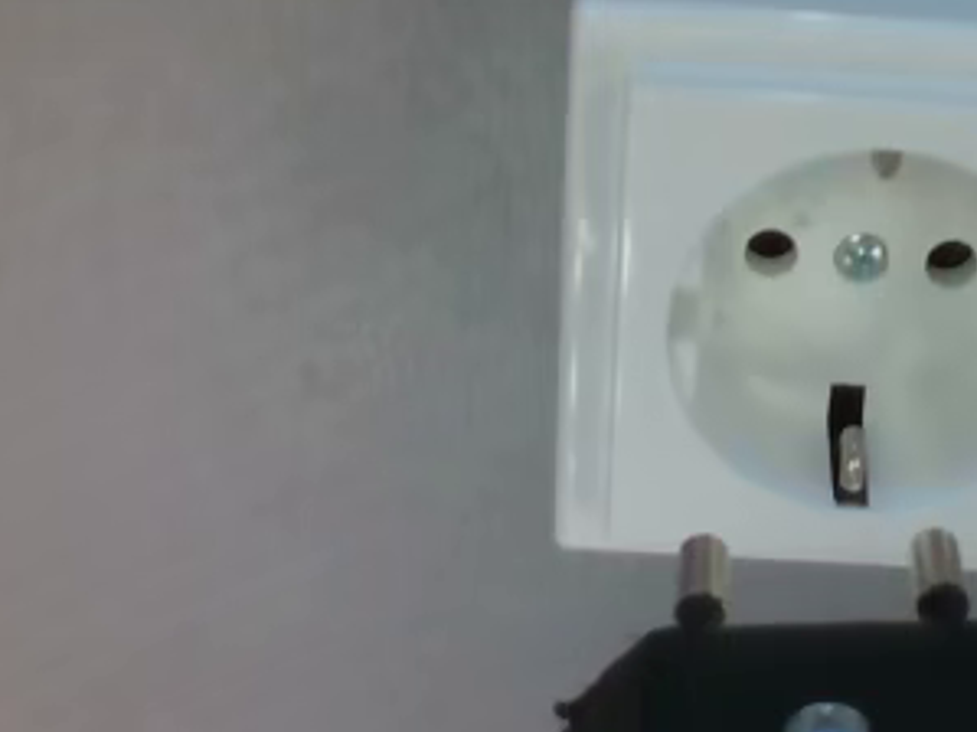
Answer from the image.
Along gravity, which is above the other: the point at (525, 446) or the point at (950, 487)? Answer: point at (950, 487)
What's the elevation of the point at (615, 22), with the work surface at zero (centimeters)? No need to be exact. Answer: 5
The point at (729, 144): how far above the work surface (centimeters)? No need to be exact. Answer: 5
